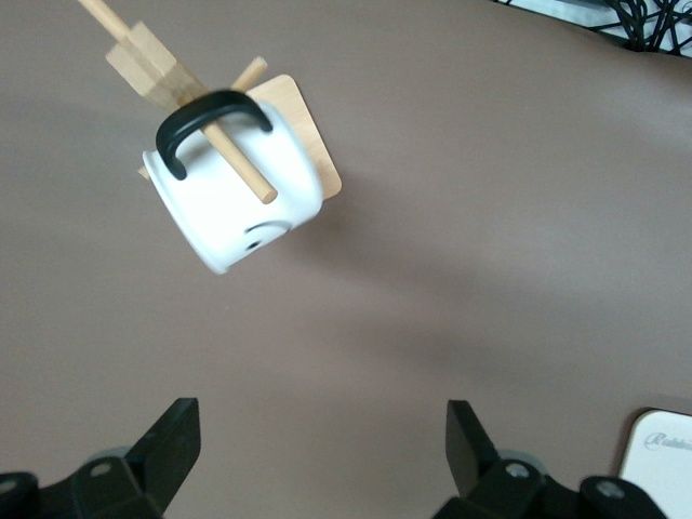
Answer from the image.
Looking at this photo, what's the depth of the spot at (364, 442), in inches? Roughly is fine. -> 23 in.
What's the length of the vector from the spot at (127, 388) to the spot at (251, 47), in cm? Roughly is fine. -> 47 cm.
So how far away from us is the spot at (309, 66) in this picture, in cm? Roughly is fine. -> 53 cm.
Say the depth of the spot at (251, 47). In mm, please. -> 521 mm.
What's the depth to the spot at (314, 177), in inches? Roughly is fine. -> 10 in.
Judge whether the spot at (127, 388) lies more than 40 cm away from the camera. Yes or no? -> Yes.
